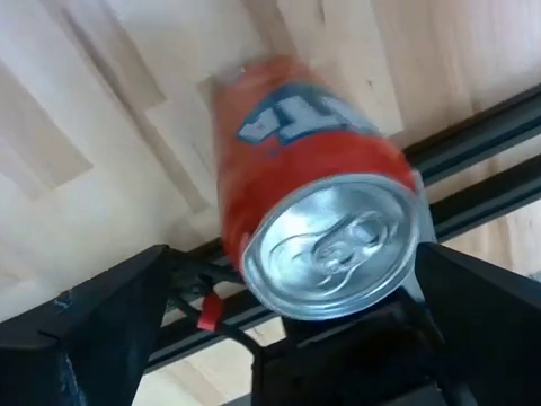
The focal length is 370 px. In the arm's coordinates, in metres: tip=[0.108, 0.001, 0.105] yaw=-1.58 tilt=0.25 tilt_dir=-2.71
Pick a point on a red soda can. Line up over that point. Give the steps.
Red soda can: at (319, 202)
Going straight down, the gripper lands at: (263, 117)
Error right in the picture ~ 0.004 m
Error up in the picture ~ 0.020 m, ignoring height (the point only appears below the landing spot because of the viewpoint)
Picture right, in the arm's axes = (cos(yaw), sin(yaw)) = (cos(-1.58), sin(-1.58)) = (-0.009, -1.000)
Picture up, in the arm's axes = (-sin(yaw), cos(yaw)) = (1.000, -0.009)
Move = error right * picture right + error up * picture up = 0.004 * (-0.009, -1.000) + 0.020 * (1.000, -0.009) = (0.020, -0.004) m
New position = tip + move = (0.108, 0.001) + (0.020, -0.004) = (0.128, -0.003) m
Length of the move = sqrt(0.020**2 + (-0.004)**2) = 0.02040 m
Lined up already (within 0.02 m)? 0.02040 >= 0.02, so no
